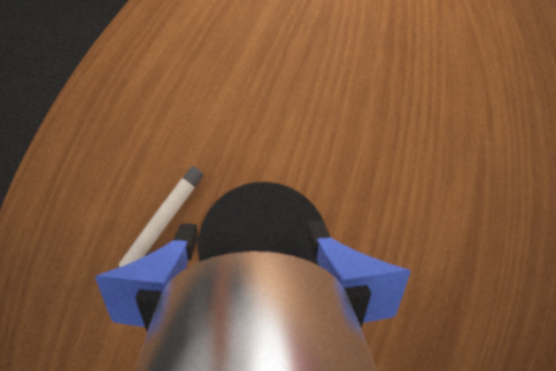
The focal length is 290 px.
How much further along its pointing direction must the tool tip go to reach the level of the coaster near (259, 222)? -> 2.4 inches.
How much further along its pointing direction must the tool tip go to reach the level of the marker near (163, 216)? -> 2.3 inches.
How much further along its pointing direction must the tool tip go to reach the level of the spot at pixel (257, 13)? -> 8.1 inches.
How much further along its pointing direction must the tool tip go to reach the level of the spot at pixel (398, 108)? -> 4.9 inches.
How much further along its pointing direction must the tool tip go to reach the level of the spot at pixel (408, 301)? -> 0.7 inches.
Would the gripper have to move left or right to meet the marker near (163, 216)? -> Left.
